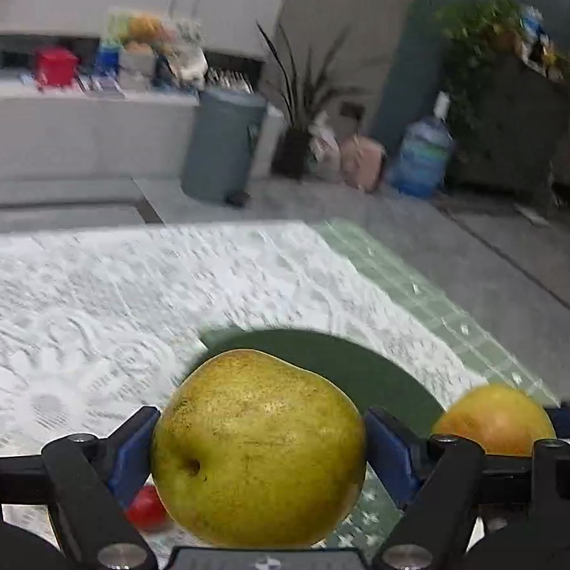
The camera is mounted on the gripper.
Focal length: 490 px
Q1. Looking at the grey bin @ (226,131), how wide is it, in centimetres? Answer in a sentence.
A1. The real-world width of the grey bin @ (226,131) is close to 23.2 centimetres.

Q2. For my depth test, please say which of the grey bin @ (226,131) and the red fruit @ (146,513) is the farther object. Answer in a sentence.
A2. Between the grey bin @ (226,131) and the red fruit @ (146,513), the object deeper in the scene is the grey bin.

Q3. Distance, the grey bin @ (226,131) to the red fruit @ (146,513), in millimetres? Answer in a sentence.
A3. The estimated distance from the red fruit @ (146,513) to the grey bin @ (226,131) is 1500 millimetres.

